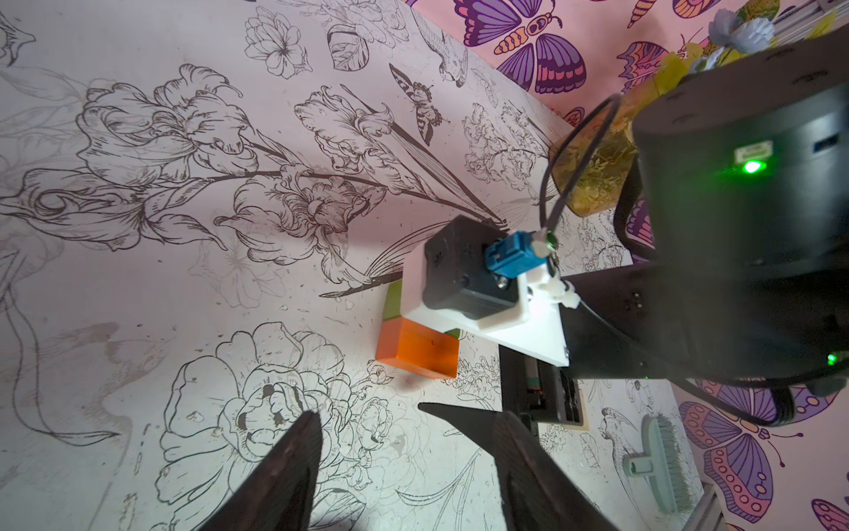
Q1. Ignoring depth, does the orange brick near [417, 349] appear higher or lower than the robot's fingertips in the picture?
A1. higher

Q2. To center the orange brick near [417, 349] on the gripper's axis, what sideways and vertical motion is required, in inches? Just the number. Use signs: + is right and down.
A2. [0.2, 2.6]

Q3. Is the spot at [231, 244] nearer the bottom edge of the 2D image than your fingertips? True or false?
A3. false

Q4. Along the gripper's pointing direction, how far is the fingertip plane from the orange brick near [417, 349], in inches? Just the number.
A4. 4.2

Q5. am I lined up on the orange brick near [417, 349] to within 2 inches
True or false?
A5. false

